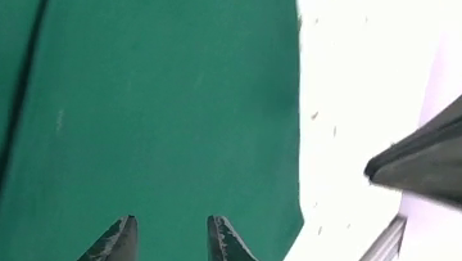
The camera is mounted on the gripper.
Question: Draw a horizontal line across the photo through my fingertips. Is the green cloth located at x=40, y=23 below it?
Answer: no

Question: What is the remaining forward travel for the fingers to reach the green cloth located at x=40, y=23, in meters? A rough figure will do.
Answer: about 0.09 m

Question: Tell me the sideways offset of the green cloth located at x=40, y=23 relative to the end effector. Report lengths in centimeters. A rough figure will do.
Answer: left 6 cm

